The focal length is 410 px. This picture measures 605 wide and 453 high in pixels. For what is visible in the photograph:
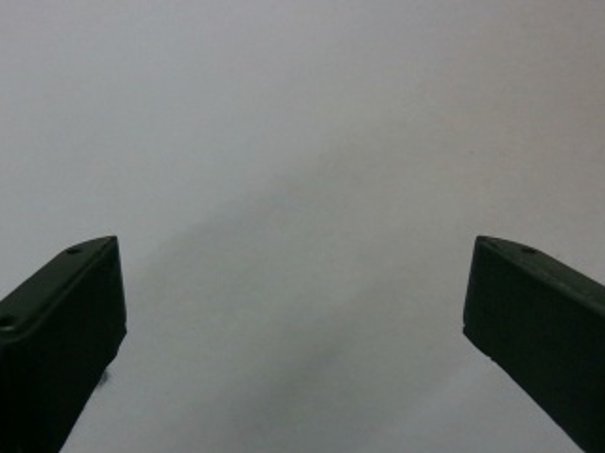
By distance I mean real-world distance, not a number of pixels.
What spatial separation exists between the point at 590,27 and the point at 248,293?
229 mm

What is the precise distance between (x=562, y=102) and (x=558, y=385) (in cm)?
17.8

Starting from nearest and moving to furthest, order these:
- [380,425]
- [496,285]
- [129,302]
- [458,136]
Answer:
[496,285] < [380,425] < [129,302] < [458,136]

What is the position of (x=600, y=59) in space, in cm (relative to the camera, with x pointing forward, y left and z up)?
(22.0, -14.8, 8.4)

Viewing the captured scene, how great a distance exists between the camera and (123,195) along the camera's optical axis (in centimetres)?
20.3

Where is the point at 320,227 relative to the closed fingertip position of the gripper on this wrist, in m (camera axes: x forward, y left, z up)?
(0.072, -0.009, 0.007)

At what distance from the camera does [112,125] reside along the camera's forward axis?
22.9cm

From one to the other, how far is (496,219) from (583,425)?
4.71 inches

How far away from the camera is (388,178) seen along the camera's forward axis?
0.641 feet

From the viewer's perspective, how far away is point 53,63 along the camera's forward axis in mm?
264

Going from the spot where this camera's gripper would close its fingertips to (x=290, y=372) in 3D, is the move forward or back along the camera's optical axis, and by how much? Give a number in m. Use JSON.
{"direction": "forward", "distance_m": 0.042}

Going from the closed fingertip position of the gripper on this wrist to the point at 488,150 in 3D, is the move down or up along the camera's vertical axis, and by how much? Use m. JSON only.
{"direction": "up", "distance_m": 0.043}

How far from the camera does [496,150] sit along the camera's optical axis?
19.8cm

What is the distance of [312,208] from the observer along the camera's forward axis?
19.1cm

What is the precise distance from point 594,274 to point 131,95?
24.7 cm

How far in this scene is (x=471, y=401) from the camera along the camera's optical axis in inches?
5.78

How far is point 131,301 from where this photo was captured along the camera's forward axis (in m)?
0.175

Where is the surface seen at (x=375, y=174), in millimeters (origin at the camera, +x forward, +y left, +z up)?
(197, -34, 24)

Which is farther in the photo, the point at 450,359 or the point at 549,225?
the point at 549,225

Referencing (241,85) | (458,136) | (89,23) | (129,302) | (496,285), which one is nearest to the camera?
(496,285)

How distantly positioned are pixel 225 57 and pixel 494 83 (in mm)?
151

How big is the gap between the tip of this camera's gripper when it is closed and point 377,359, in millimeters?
66

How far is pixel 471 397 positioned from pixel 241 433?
82mm

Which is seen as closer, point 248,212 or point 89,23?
point 248,212

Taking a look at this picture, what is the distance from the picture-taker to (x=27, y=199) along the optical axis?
0.208m

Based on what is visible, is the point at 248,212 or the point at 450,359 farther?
the point at 248,212

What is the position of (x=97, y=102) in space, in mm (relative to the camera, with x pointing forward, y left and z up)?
(240, 126, 76)
